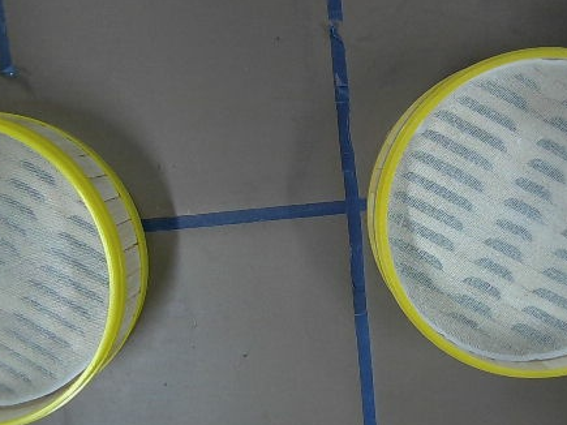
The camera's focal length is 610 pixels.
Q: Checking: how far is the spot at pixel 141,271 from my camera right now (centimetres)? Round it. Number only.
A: 45
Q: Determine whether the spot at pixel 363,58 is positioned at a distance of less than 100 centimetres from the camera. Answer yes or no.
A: Yes.
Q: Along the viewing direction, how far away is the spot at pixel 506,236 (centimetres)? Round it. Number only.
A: 43
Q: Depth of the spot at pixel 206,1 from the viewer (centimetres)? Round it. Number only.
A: 45
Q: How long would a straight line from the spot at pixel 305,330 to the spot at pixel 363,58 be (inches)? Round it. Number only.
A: 8
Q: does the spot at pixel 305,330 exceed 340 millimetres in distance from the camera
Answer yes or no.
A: Yes.
